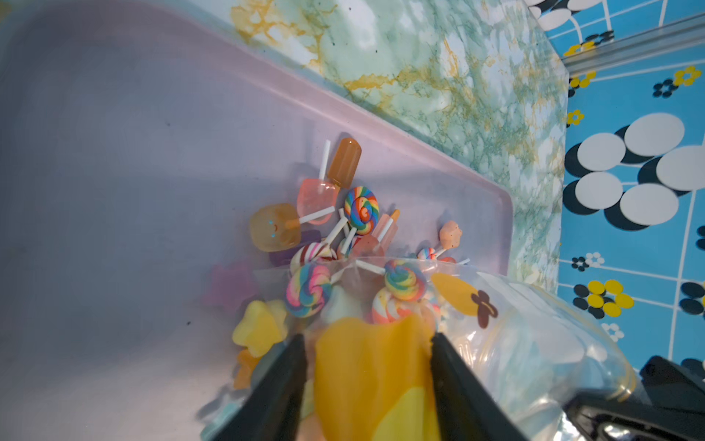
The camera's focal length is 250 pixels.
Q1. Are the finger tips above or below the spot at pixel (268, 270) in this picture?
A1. Below.

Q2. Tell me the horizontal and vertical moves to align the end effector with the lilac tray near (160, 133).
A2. Left: 8 cm / up: 7 cm.

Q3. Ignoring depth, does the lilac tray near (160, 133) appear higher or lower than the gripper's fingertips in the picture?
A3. Higher.

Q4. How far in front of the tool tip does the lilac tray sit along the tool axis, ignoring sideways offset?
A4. Approx. 4 cm.

